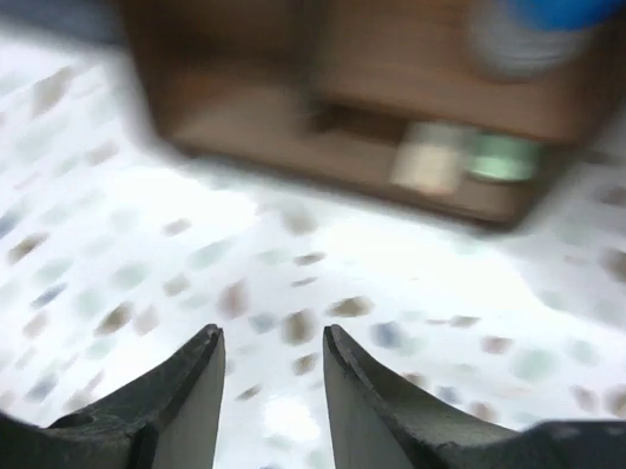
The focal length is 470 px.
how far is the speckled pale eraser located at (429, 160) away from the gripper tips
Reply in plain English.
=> Close to 10.9cm.
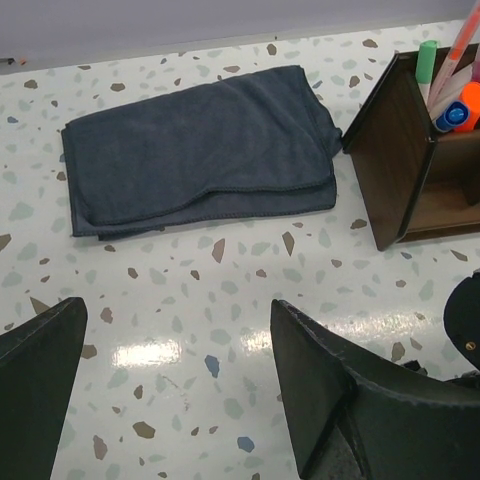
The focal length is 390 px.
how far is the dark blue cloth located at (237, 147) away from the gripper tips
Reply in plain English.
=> Close to 32.6cm.
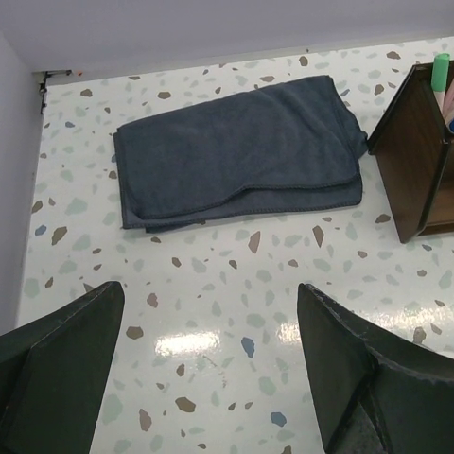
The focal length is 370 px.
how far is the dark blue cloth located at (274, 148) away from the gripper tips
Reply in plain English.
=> Close to 34.2cm.
